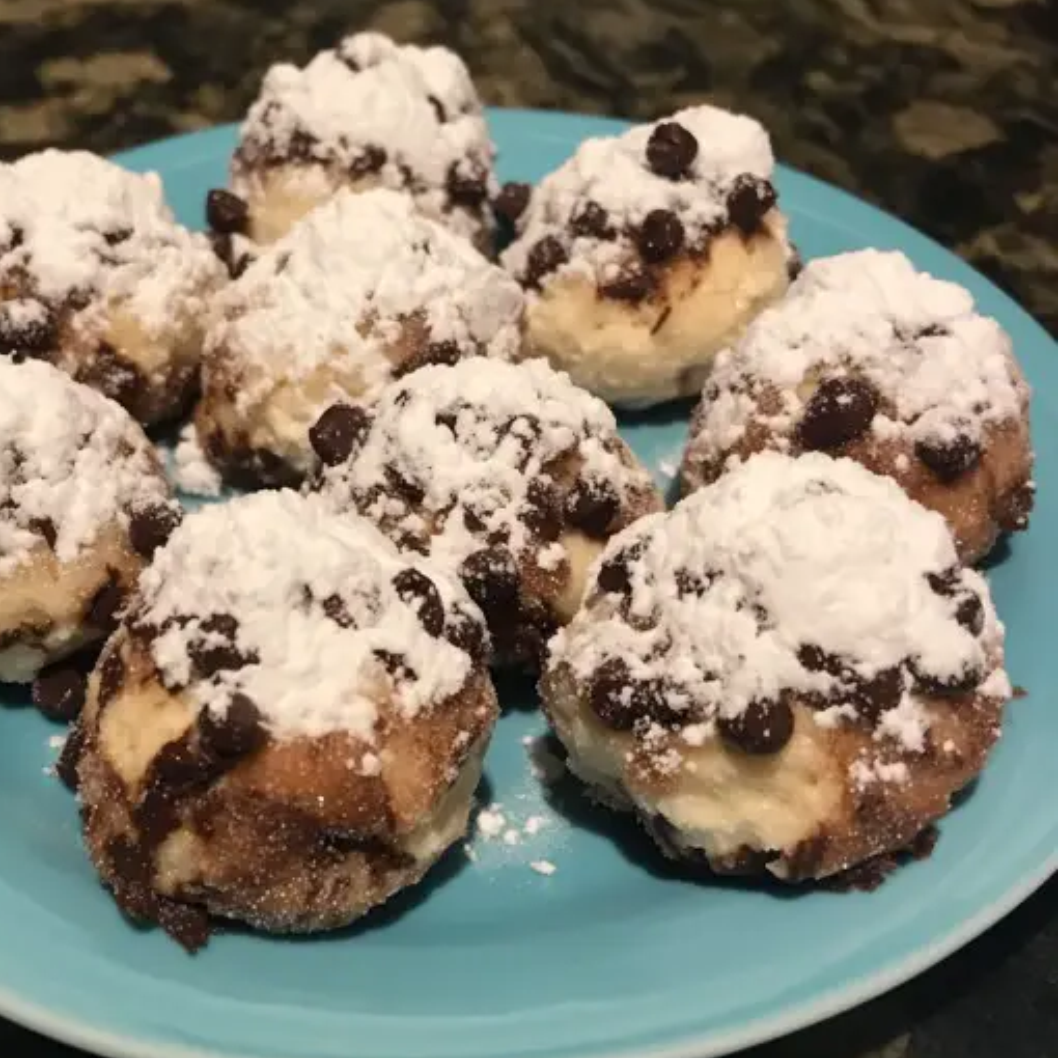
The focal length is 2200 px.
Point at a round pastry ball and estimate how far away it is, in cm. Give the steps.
Location: (783, 673)
Endpoints: (546, 706), (998, 639)
Span in pixels = √((998 - 546)² + (706 - 639)²) = 457 px
True span ≈ 5.2 cm
Depth = focal length × true span / span in pixels = 2200 × 5.2 / 457 = 25.0 cm
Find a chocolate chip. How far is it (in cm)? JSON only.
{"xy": [17, 328], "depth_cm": 30.9}
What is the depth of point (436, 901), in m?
0.261
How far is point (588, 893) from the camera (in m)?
0.262
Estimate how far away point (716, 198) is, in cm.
32.0
